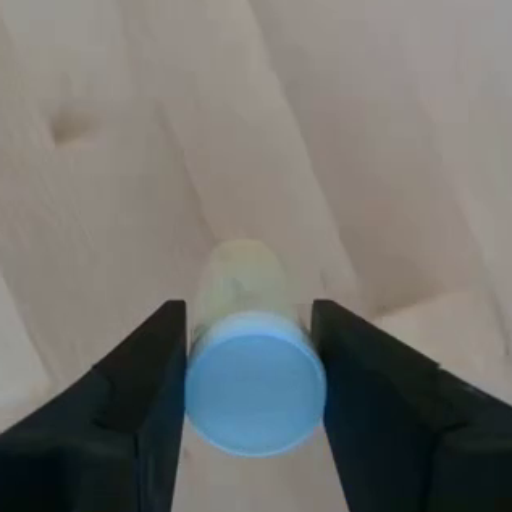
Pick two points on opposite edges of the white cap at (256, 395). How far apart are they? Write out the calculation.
Actual span ≈ 2.6 cm
Edges: (256, 312), (256, 456)
Span in the image = 456 - 312 = 144 px
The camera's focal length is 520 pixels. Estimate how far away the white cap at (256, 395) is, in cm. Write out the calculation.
Depth = focal length × actual span / span in the image = 520 × 2.6 / 144 = 9.4 cm
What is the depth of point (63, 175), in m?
0.221
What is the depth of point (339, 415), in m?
0.092
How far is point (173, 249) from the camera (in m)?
0.218
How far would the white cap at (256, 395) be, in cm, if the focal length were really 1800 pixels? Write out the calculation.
Depth = focal length × actual span / span in the image = 1800 × 2.6 / 144 = 32.5 cm
